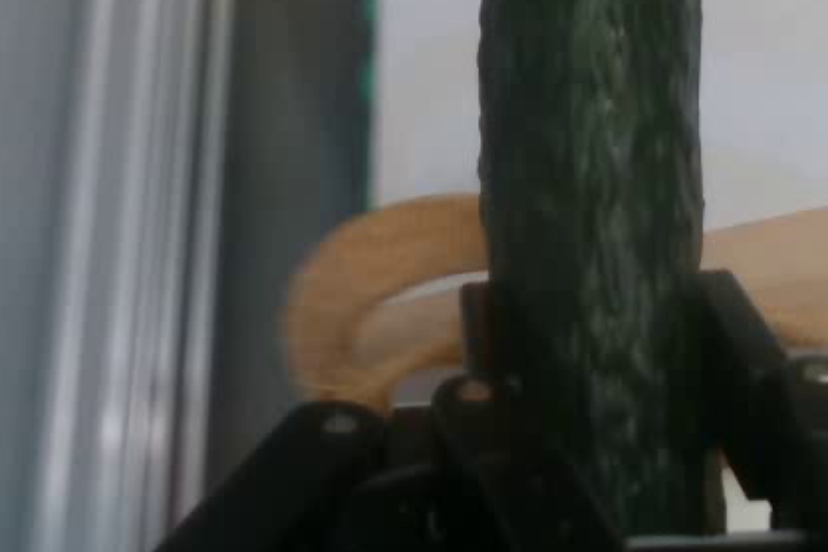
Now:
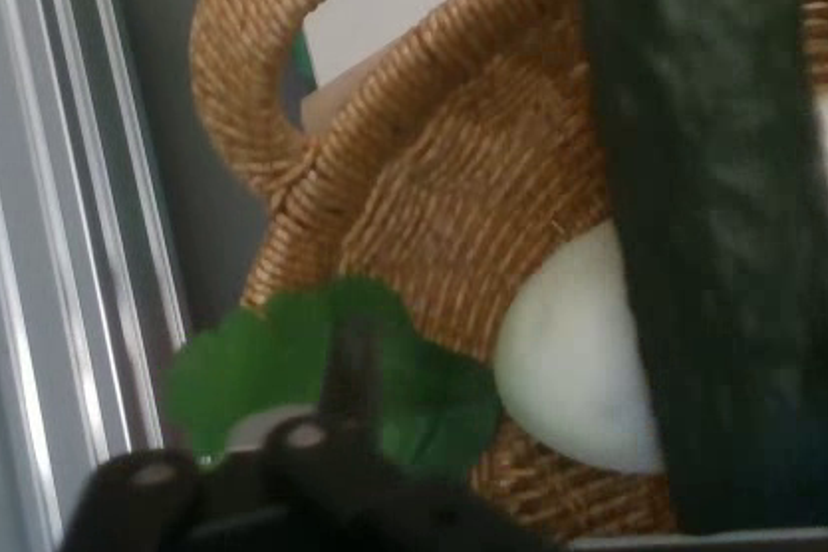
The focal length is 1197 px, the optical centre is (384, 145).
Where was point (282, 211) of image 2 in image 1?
hidden
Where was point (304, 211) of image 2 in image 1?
hidden
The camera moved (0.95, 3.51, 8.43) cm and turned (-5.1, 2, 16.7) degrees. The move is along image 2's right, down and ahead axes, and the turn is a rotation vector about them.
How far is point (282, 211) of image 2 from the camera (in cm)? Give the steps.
In image 1: hidden, so can't triangulate
Estimated depth ≈ 26.4 cm
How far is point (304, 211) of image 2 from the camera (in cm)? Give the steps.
In image 1: hidden, so can't triangulate
Estimated depth ≈ 26.4 cm
